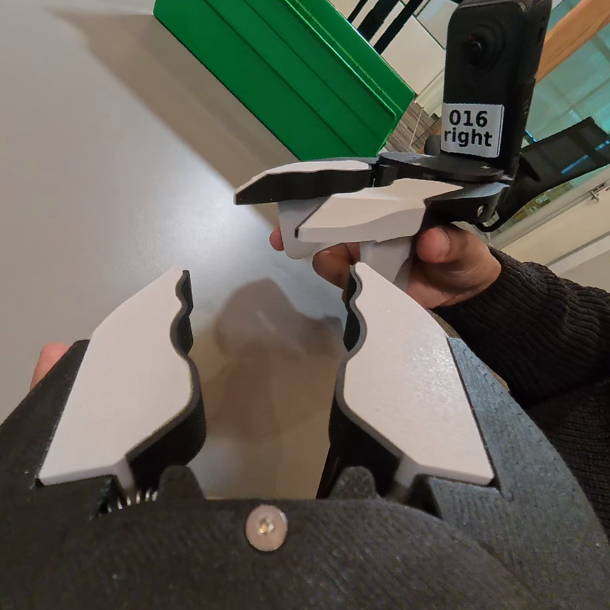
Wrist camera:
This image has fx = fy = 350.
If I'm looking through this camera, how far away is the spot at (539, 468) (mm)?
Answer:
66
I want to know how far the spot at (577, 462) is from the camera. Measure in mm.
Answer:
266
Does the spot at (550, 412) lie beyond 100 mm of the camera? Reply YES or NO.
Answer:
YES
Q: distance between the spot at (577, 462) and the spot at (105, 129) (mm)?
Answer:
401
